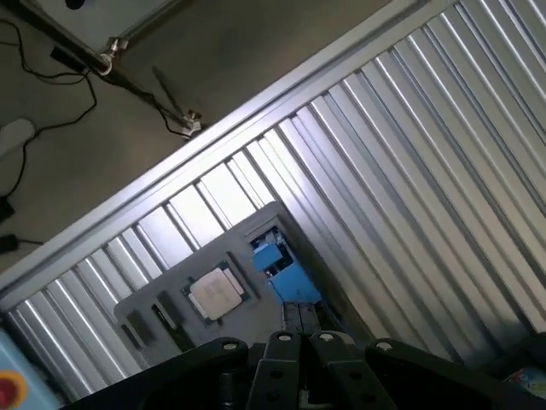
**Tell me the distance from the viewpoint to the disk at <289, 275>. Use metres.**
0.186 m

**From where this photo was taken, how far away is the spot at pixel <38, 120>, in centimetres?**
116.1 cm

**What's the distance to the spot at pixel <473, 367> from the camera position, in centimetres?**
34.4 cm

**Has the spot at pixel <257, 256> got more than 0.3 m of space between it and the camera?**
no

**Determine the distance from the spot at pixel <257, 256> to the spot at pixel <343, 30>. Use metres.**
1.157 m

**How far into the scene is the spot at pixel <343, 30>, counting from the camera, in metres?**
1.125 m

